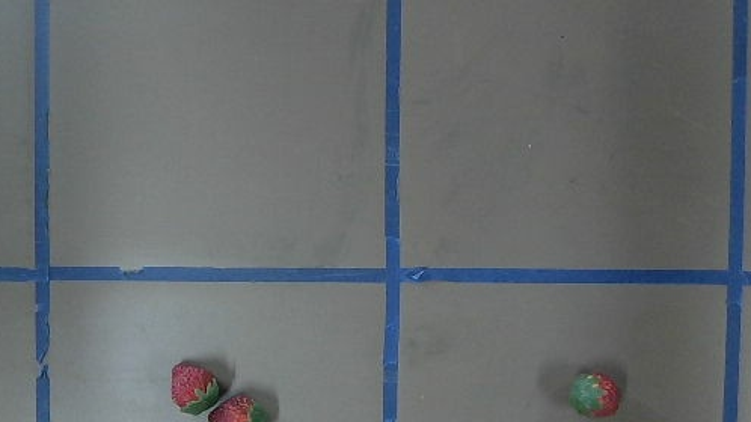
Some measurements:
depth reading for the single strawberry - 46.1cm
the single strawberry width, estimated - 3.3cm
